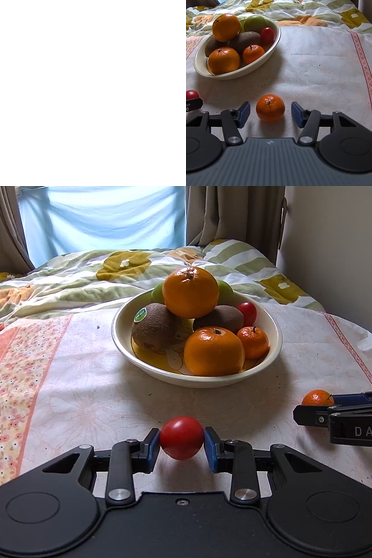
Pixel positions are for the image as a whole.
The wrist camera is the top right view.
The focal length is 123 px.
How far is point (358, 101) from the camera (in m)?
0.145
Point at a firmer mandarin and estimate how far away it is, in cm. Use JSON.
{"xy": [270, 108], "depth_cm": 12.6}
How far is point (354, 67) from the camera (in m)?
0.182
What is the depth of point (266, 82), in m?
0.204
